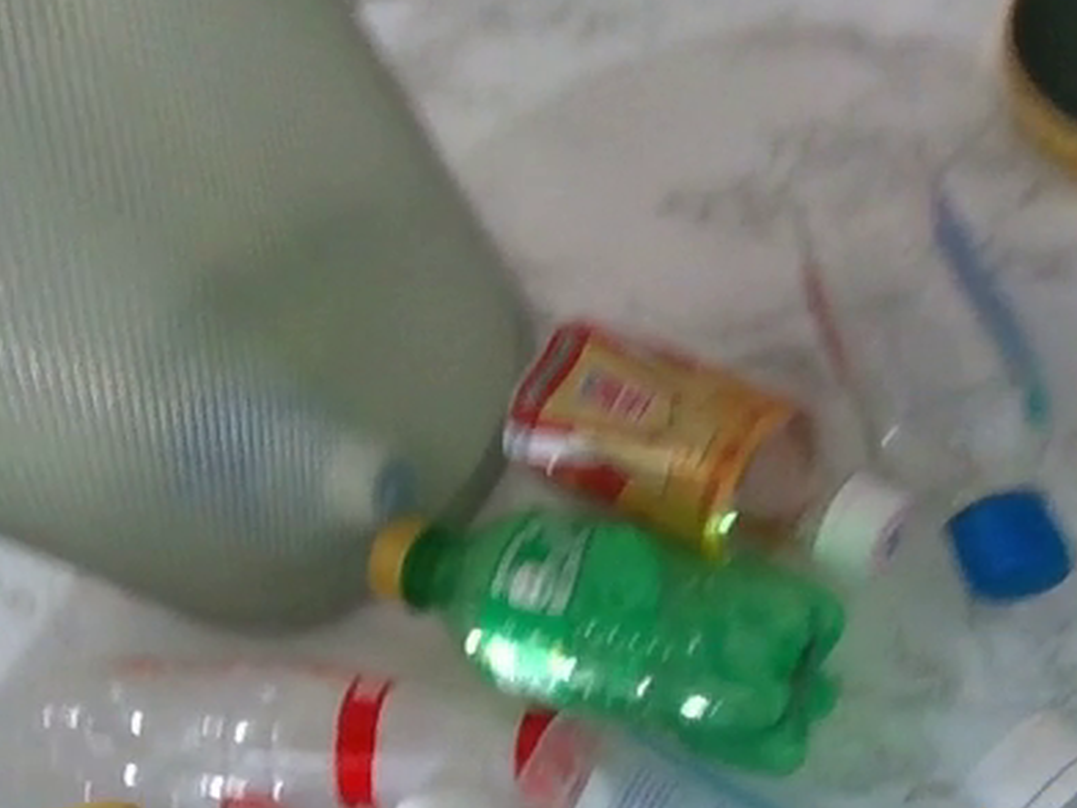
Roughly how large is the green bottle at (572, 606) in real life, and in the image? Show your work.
Real size ~ 16.0 cm
Opposite edges: (376, 543), (833, 691)
Size in the image = sqrt((833 - 376)**2 + (691 - 543)**2) = 480 px
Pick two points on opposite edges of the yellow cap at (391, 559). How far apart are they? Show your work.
Real size ~ 2.8 cm
Opposite edges: (378, 596), (405, 521)
Size in the image = sqrt((405 - 378)**2 + (596 - 521)**2) = 80 px
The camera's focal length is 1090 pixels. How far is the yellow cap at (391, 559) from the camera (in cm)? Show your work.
Distance = focal length * real size / size in the image = 1090 * 2.8 / 80 = 38.1 cm
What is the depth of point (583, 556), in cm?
32.7
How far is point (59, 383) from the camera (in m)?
0.276
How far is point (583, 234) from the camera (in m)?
0.473
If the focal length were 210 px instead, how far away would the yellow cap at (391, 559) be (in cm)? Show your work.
Distance = focal length * real size / size in the image = 210 * 2.8 / 80 = 7.3 cm
